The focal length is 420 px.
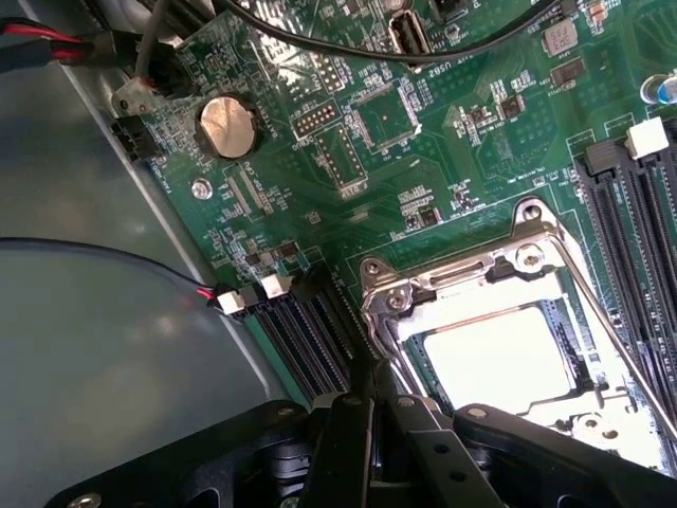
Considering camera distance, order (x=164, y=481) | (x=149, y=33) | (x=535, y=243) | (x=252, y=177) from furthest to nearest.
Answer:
1. (x=252, y=177)
2. (x=535, y=243)
3. (x=149, y=33)
4. (x=164, y=481)

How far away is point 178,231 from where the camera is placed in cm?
16.4

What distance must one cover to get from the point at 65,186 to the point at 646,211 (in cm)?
17.6

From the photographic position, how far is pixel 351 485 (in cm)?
7.2

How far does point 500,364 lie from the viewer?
14.8 cm

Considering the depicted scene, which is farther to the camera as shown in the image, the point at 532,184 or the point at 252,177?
the point at 252,177

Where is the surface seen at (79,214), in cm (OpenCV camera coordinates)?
(-8.1, -1.4, 13.0)

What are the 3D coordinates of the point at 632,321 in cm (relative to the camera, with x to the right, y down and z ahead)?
(9.7, 2.0, 13.5)

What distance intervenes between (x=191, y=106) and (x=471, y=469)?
0.453 ft

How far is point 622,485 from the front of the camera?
0.240 ft

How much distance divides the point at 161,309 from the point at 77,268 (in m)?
0.032

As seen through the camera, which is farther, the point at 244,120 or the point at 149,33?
the point at 244,120

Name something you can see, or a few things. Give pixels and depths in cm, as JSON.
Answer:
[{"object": "bright square cpu", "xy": [498, 356], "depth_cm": 14.7}, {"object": "green motherboard", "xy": [317, 160], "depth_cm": 14.2}]

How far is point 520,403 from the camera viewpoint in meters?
0.153

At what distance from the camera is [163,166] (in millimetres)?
158

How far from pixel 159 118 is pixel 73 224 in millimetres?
50

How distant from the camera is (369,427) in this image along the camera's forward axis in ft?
0.320

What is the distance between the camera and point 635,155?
0.103 meters
